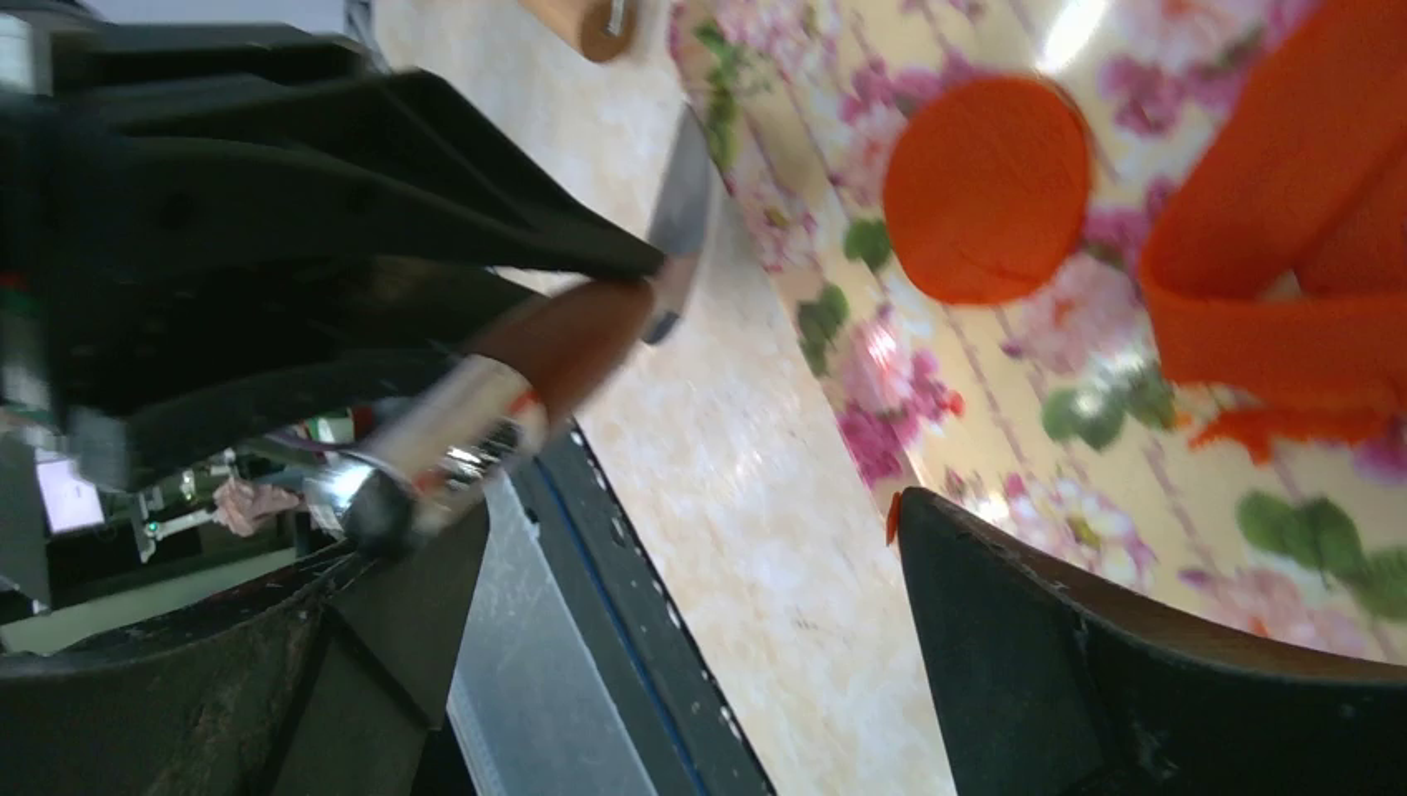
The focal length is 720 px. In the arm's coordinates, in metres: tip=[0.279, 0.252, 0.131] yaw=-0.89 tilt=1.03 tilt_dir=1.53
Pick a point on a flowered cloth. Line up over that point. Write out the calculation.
Flowered cloth: pixel (996, 415)
Going straight down, the gripper lands at: (982, 410)
Error right in the image ≈ 0.004 m
Error up in the image ≈ -0.001 m
Image right, in the arm's axes = (cos(yaw), sin(yaw)) = (cos(-0.89), sin(-0.89)) = (0.629, -0.777)
Image up, in the arm's axes = (-sin(yaw), cos(yaw)) = (0.777, 0.629)
Move = error right × image right + error up × image up = 0.004 × (0.629, -0.777) + (-0.001) × (0.777, 0.629) = (0.002, -0.004) m
Goal = tip + move = (0.279, 0.252) + (0.002, -0.004) = (0.281, 0.248) m
Distance to move = √(0.002² + (-0.004)²) = 0.004 m
Lined up already (within 0.02 m)? 0.004 < 0.02, so yes
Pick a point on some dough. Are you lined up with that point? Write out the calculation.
Dough: pixel (1275, 345)
Going straight down, the gripper lands at: (982, 410)
Error right in the image ≈ 0.072 m
Error up in the image ≈ 0.033 m
Image right, in the arm's axes = (cos(yaw), sin(yaw)) = (cos(-0.89), sin(-0.89)) = (0.629, -0.777)
Image up, in the arm's axes = (-sin(yaw), cos(yaw)) = (0.777, 0.629)
Move = error right × image right + error up × image up = 0.072 × (0.629, -0.777) + 0.033 × (0.777, 0.629) = (0.071, -0.035) m
Goal = tip + move = (0.279, 0.252) + (0.071, -0.035) = (0.350, 0.217) m
Distance to move = √(0.071² + (-0.035)²) = 0.079 m
Lined up (within 0.02 m)? 0.079 ≥ 0.02, so no
